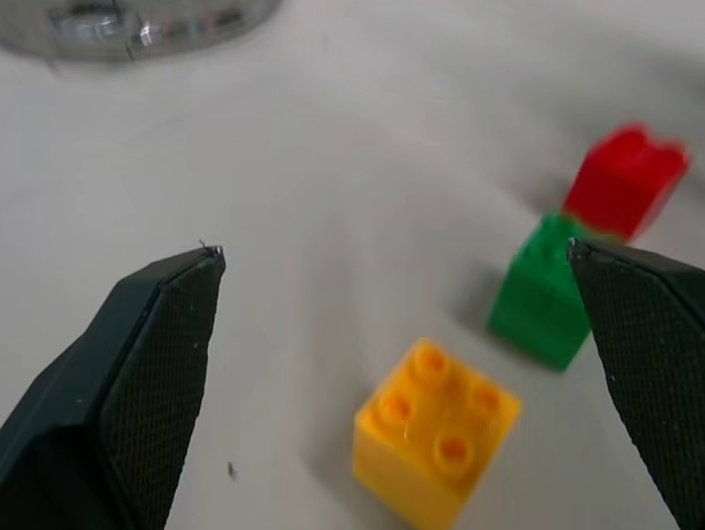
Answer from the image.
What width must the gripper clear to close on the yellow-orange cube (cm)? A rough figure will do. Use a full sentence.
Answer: The true width of the yellow-orange cube is 3 centimetres.
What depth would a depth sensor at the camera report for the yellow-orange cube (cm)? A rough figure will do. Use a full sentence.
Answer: In camera coordinates, the yellow-orange cube has a depth of 11 centimetres.
